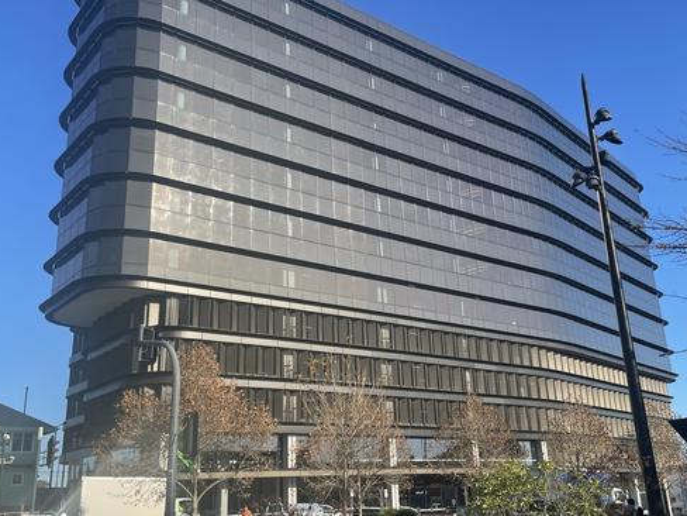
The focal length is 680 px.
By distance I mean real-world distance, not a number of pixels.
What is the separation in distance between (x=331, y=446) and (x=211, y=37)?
42764mm

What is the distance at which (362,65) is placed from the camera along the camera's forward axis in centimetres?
7824

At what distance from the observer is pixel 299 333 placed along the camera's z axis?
210 ft

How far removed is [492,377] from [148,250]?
4073cm

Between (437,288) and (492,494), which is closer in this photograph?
(492,494)

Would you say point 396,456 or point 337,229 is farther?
point 337,229

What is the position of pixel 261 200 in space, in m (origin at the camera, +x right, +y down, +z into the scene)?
(-7.75, -5.39, 64.89)

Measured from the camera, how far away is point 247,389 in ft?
194

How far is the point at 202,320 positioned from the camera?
58.8 metres

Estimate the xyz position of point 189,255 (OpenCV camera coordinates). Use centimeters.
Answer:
(-1325, -18, 5955)

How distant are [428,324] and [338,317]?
1181cm

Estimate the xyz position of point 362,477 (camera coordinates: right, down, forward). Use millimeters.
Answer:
(1247, 14222, 44278)

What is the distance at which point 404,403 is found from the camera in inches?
2707

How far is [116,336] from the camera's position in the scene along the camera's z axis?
202 ft

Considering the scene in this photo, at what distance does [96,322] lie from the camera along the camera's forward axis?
67.0 metres

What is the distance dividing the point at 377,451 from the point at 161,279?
24321 mm

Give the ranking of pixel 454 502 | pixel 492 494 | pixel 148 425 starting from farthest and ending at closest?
pixel 454 502, pixel 148 425, pixel 492 494

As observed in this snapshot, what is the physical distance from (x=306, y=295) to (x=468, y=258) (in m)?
23.0

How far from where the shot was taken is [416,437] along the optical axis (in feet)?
224

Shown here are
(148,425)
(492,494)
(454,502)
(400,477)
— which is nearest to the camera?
(492,494)

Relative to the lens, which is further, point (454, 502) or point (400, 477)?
point (454, 502)

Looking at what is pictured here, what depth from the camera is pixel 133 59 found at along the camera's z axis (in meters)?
61.7

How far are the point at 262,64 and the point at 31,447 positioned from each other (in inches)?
1877
